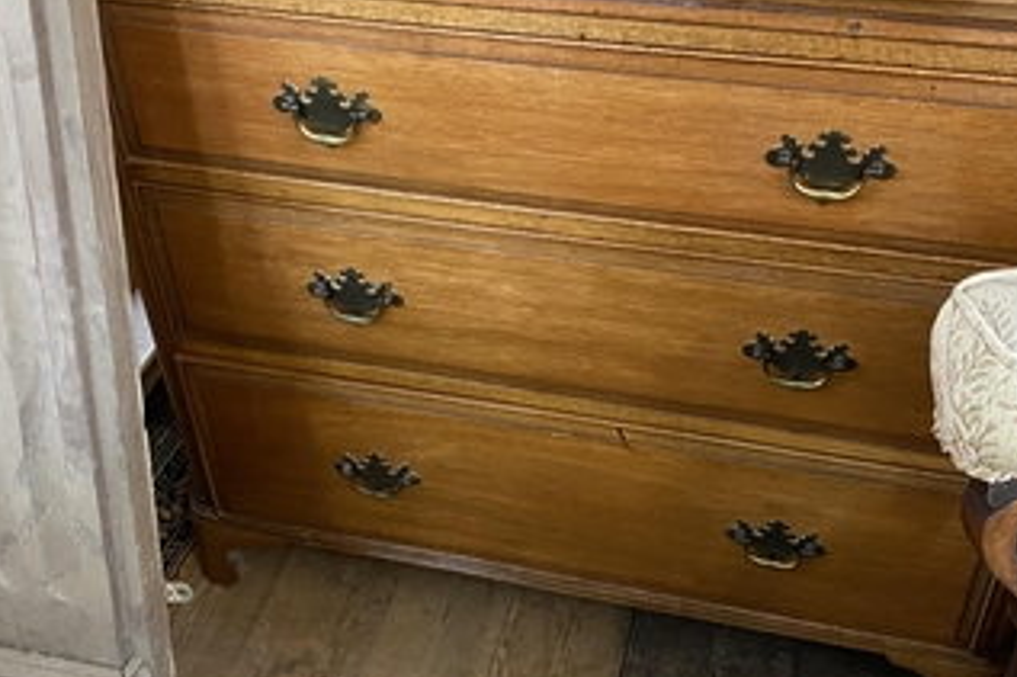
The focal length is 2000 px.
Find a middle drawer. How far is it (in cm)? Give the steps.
Position in the image: (550, 316)
Edge pixels: (152, 258), (922, 367)
Size in the image = sqrt((922 - 152)^2 + (367 - 258)^2) = 778 px
Physical size: about 63.9 cm
Depth = focal length * physical size / size in the image = 2000 * 63.9 / 778 = 164.3 cm
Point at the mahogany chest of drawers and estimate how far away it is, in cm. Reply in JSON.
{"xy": [643, 152], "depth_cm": 153.0}
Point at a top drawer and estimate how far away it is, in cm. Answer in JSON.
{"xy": [633, 129], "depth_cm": 151.9}
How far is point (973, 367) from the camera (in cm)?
117.4
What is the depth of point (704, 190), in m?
1.538
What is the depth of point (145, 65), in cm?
158.9
